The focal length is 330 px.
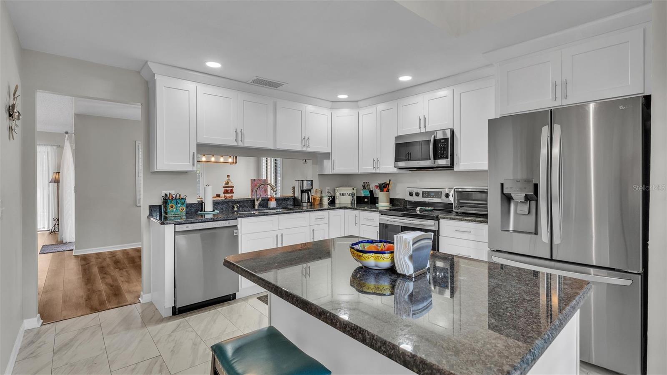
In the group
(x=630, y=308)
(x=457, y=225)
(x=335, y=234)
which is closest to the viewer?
(x=630, y=308)

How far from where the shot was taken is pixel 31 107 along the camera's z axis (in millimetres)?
2789

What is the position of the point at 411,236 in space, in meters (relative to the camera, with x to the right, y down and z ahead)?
(0.29, 0.18, 1.23)

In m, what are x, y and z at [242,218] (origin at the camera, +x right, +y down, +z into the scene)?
(-0.95, 0.33, 3.40)

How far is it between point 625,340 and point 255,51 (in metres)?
3.36

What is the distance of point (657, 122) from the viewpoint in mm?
1326

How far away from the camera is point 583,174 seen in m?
2.17

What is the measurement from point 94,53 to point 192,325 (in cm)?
253

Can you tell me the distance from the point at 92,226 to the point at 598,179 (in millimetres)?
6766

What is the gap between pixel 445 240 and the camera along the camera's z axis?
3.23 meters

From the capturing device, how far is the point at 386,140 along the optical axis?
4109 millimetres

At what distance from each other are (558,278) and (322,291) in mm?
933

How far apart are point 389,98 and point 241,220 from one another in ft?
7.57

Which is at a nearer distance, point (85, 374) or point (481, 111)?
point (85, 374)

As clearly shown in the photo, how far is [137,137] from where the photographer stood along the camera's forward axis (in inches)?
234

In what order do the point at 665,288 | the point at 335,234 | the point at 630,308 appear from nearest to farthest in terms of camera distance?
the point at 665,288, the point at 630,308, the point at 335,234

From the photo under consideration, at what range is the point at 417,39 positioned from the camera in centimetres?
254

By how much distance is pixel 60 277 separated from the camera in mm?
4164

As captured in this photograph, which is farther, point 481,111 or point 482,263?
point 481,111

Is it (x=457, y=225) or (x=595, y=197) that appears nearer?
(x=595, y=197)

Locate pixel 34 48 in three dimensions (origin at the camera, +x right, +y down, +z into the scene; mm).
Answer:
(-2528, -1177, 2754)

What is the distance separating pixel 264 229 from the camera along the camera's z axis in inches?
140

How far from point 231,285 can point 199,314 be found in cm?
39
